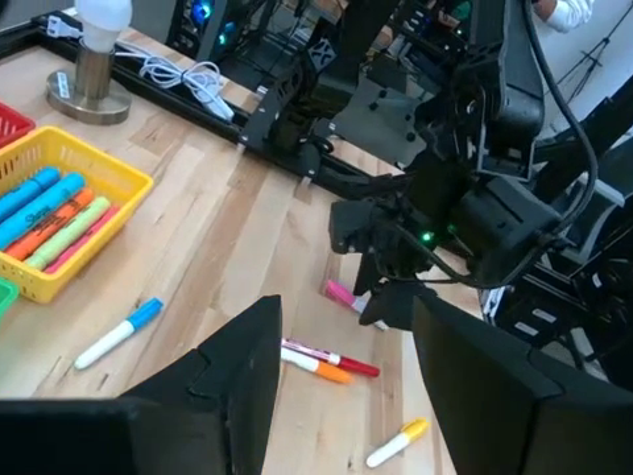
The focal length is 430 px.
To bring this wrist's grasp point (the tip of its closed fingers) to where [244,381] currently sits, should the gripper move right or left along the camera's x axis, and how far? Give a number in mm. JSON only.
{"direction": "left", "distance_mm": 21}

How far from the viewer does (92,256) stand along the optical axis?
39.2 cm

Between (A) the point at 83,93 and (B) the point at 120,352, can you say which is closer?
(B) the point at 120,352

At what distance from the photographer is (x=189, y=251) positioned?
449 mm

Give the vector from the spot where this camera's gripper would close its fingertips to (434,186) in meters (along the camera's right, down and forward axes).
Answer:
(0.093, -0.064, 0.261)

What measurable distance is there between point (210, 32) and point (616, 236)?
2034 mm

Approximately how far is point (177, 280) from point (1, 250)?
0.144m

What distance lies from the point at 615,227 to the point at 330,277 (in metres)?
1.923

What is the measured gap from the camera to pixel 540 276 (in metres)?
0.743

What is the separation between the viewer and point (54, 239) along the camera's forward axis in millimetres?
363

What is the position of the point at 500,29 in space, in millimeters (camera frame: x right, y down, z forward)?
(146, -165, 340)

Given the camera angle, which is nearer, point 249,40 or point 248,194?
point 248,194

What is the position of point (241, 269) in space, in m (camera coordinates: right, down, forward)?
(-0.081, 0.035, 0.464)

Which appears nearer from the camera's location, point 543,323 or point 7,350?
point 7,350

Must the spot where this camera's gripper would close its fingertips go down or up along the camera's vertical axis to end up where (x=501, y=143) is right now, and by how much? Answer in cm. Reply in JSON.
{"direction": "up", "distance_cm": 9.5}

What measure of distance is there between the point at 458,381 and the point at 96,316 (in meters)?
0.347

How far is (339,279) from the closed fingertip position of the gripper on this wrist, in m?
0.420

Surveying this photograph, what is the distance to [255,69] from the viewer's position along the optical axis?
2.459m

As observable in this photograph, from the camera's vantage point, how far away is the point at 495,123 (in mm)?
329

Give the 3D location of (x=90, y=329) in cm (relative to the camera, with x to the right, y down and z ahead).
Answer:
(-18.5, 7.5, 34.5)

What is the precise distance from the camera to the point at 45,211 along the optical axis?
1.202 feet

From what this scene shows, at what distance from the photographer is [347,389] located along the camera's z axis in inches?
16.49

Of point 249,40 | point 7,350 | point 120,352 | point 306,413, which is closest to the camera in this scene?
point 7,350

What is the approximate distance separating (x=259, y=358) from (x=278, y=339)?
0.018m

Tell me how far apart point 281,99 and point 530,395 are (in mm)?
595

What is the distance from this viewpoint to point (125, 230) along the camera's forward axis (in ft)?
1.413

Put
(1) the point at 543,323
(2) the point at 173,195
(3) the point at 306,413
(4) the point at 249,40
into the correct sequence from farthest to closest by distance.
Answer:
(4) the point at 249,40
(1) the point at 543,323
(2) the point at 173,195
(3) the point at 306,413
